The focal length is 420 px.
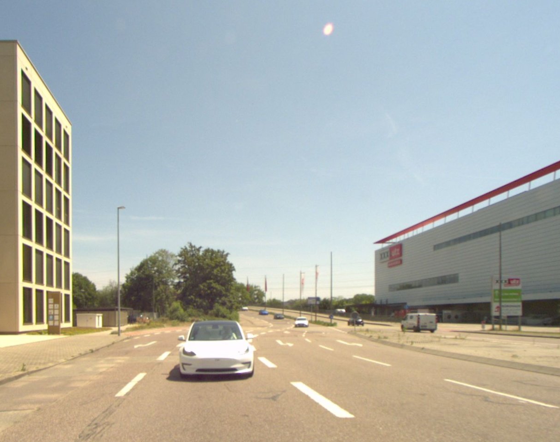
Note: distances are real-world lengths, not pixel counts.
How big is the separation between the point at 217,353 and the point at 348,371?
417 centimetres

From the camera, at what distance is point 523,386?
9941 millimetres

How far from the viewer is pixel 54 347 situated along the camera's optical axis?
19633 mm

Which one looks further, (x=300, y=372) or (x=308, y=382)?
(x=300, y=372)

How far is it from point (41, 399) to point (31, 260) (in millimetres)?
29437

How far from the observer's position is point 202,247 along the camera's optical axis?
79265 mm

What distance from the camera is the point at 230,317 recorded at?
233ft

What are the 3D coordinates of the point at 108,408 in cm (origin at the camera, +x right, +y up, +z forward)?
(-317, -341, 692)

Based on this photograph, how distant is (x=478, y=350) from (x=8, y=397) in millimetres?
17095

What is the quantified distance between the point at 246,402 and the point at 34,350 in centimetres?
1536

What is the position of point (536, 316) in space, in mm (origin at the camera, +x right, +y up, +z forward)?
(46764, -18803, 88331)

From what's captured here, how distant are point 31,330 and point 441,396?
32844 millimetres

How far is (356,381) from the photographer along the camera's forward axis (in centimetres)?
1023

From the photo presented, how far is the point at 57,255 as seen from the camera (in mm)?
38550

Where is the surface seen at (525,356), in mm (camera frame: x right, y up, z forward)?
(8146, -4711, 15613)

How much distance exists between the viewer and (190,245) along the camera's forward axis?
258 ft

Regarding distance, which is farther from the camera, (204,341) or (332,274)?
(332,274)

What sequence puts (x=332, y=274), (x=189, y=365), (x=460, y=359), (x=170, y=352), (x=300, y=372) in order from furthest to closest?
(x=332, y=274), (x=170, y=352), (x=460, y=359), (x=300, y=372), (x=189, y=365)

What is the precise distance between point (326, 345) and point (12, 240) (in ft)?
82.1

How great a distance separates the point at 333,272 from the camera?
6830cm

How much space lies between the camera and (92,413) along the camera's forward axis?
6.47 metres

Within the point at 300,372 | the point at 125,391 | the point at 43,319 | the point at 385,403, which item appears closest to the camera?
the point at 385,403
